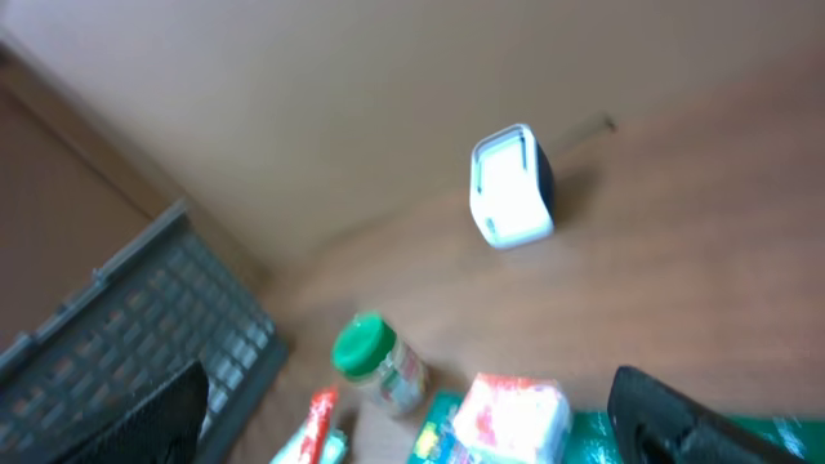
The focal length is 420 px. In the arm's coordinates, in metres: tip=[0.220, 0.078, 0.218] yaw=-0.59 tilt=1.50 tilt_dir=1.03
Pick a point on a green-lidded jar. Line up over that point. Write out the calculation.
Green-lidded jar: at (377, 361)
Where the gripper would land: below the image
Gap right in the image: about -0.154 m
Gap up in the image: about 0.211 m
Image right, in the arm's axes = (cos(yaw), sin(yaw)) = (cos(-0.59), sin(-0.59)) = (0.831, -0.556)
Image up, in the arm's axes = (-sin(yaw), cos(yaw)) = (0.556, 0.831)
Move = gap right * image right + gap up * image up = -0.154 * (0.831, -0.556) + 0.211 * (0.556, 0.831) = (-0.011, 0.261) m
Goal = tip + move = (0.220, 0.078) + (-0.011, 0.261) = (0.209, 0.339) m
Distance to move = sqrt((-0.011)^2 + 0.261^2) = 0.261 m
Lined up before moving (within 0.02 m)? 0.261 >= 0.02, so no
